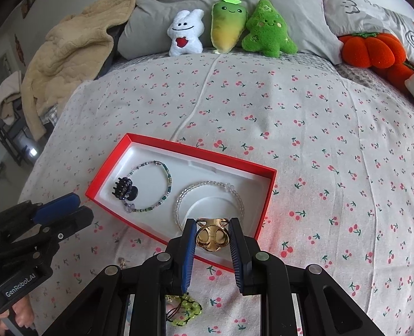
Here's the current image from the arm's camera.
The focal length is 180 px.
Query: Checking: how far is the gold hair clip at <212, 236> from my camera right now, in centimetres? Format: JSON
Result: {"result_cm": 11.9}
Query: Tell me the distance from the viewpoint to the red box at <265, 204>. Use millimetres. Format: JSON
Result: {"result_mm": 132}
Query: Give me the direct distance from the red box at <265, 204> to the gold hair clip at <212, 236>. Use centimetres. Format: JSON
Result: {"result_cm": 4.9}
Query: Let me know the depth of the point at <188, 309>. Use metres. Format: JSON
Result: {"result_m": 0.122}
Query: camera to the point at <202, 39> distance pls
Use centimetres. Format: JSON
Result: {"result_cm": 45.3}
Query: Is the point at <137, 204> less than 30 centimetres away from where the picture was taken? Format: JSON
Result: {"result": true}
